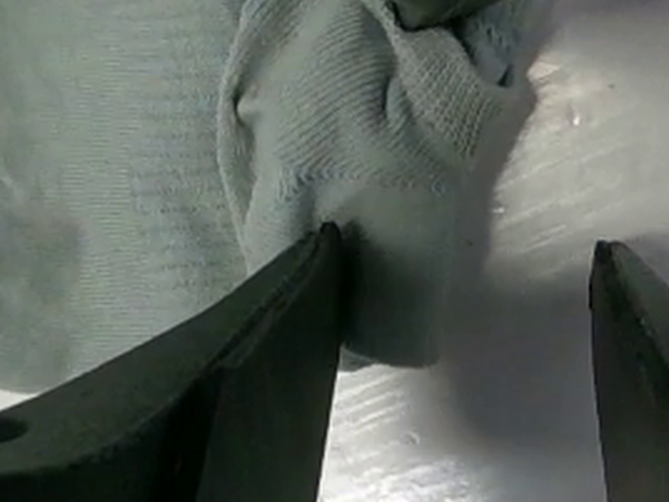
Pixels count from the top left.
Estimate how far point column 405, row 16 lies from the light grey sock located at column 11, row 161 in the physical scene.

about 8.6 cm

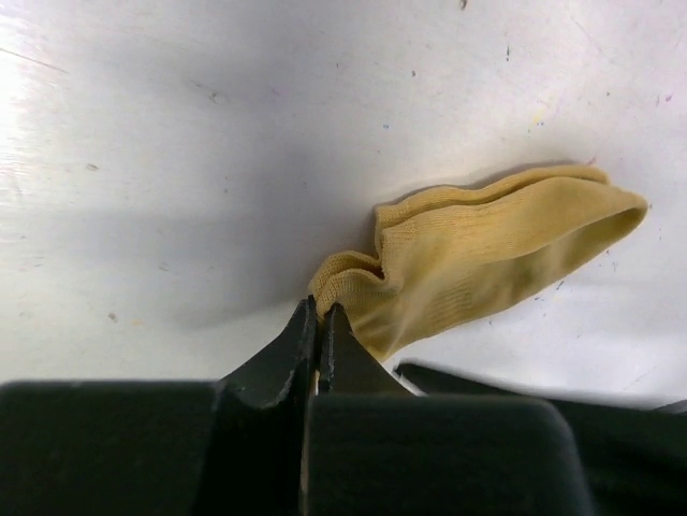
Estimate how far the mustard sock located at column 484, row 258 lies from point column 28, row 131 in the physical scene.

about 14.3 cm

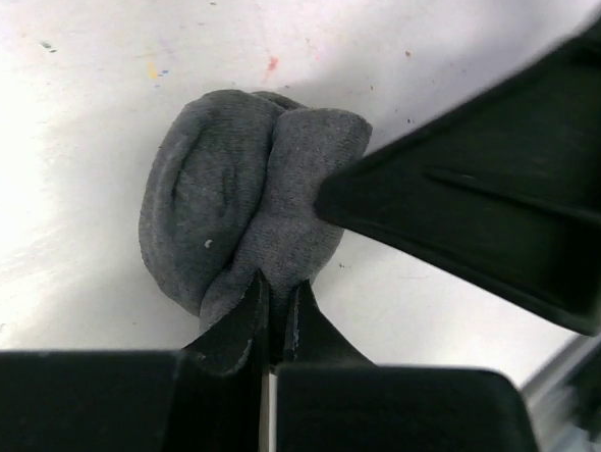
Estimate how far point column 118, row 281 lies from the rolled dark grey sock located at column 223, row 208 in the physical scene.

about 5.1 cm

